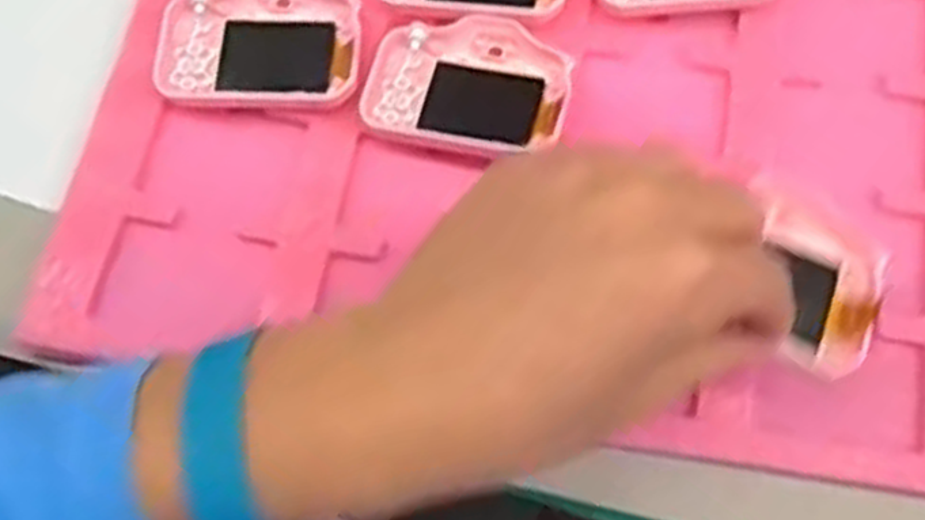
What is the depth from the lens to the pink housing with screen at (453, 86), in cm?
45.4
